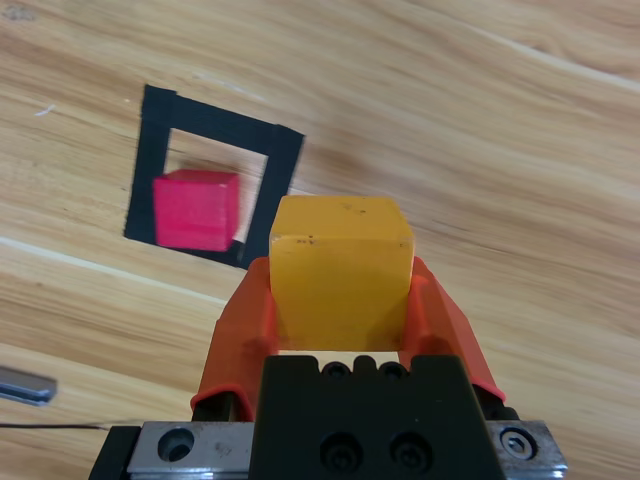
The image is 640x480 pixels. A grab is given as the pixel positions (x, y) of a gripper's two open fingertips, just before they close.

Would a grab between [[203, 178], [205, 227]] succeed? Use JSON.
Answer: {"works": false, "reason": "too_narrow"}

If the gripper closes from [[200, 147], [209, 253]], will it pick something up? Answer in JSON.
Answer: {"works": true}

